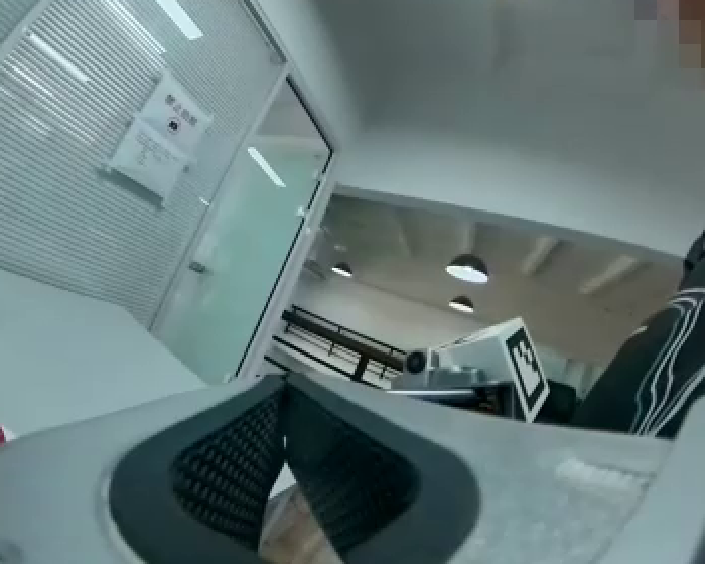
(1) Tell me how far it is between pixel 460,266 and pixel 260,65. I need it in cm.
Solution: roughly 316.4 cm
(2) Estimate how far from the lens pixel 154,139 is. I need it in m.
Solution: roughly 0.989 m
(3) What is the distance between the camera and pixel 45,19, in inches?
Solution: roughly 16.9 in
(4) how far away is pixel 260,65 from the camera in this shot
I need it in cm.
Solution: roughly 137.5 cm
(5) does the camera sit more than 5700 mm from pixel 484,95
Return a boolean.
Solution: false
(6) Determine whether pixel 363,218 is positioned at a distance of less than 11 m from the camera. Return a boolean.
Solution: true
